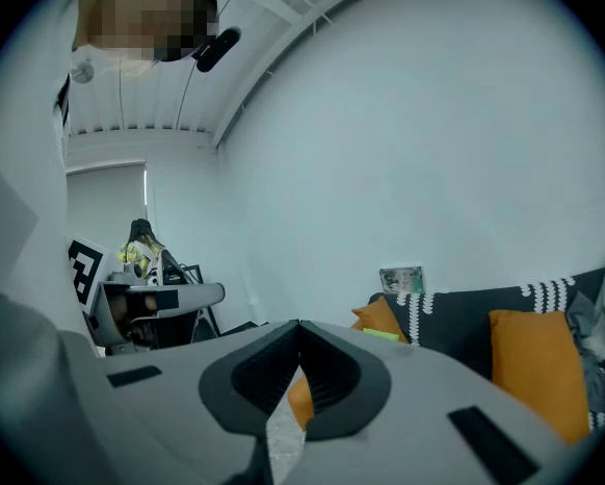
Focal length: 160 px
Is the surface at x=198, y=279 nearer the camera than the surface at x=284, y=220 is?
No

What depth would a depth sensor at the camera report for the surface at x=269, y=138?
Approximately 1.30 meters.

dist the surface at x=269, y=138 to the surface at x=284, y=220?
0.79 meters

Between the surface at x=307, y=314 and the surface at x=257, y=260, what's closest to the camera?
Going with the surface at x=307, y=314.

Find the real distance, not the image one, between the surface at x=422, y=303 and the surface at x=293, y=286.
roughly 0.99 meters

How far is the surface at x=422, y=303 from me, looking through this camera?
I'd estimate 0.63 meters.

